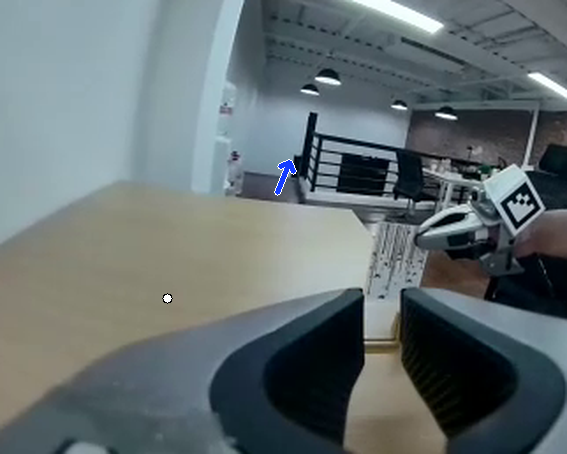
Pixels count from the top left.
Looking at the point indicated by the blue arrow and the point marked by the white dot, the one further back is the point indicated by the blue arrow.
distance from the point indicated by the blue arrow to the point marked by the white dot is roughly 184.0 inches
